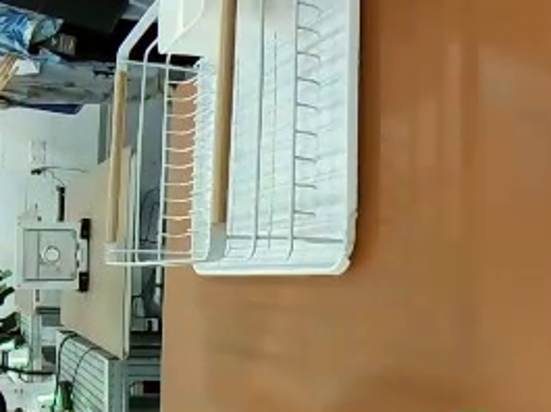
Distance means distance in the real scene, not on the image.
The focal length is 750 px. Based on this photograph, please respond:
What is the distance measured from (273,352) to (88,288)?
56.71 inches

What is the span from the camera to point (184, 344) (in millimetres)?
1202

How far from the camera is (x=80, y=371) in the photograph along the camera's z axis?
7.051 feet

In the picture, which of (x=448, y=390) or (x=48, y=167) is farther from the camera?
(x=48, y=167)

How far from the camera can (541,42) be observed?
1.650ft

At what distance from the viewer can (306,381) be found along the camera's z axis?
79.2 cm

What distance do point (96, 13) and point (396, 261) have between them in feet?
4.599

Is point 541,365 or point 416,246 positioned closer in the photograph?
point 541,365

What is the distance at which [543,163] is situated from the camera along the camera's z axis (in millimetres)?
494

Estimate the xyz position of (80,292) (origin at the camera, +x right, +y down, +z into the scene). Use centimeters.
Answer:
(-61.0, 26.6, 228.8)

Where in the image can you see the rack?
(260, 113)

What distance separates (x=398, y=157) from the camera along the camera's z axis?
26.27 inches

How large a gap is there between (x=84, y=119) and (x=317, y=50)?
3.248 metres

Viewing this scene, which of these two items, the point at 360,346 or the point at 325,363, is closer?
the point at 360,346

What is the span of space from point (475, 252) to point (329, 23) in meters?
0.332

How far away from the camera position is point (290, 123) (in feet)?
2.911

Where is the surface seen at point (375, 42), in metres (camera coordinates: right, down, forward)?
(0.098, -0.160, 0.722)

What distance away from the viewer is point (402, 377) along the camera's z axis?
63.2 centimetres
